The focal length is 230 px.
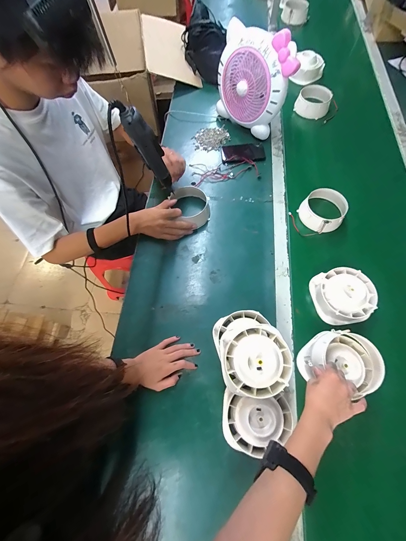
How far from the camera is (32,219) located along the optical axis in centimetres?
58.2

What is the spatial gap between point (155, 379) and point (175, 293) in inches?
8.34

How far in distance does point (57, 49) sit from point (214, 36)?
0.915 metres

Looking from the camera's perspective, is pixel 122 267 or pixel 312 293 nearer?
pixel 312 293

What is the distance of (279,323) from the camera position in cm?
57.4

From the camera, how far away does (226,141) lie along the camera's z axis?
847mm

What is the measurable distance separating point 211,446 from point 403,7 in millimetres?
1732

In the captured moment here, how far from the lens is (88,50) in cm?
37.5

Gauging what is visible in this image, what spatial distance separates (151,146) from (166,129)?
1.801 feet

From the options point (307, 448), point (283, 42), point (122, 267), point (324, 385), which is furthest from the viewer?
point (122, 267)

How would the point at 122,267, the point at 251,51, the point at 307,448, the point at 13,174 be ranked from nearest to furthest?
the point at 307,448 → the point at 13,174 → the point at 251,51 → the point at 122,267

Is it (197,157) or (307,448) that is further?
(197,157)

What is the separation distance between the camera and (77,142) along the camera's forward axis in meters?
0.692

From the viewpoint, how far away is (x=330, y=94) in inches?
34.28

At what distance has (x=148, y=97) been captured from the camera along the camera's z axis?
0.967 meters

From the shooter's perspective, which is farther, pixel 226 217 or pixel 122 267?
pixel 122 267

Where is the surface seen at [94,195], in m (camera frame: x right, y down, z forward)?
(-0.372, -0.255, 0.791)

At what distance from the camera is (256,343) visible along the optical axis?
1.506 feet

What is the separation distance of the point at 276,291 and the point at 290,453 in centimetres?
35.3

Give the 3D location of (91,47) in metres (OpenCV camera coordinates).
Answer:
(-0.180, -0.360, 0.373)

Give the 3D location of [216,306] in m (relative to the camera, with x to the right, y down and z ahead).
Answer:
(0.034, 0.094, 0.606)

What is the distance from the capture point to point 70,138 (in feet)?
2.171

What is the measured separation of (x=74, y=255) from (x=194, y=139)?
1.930ft
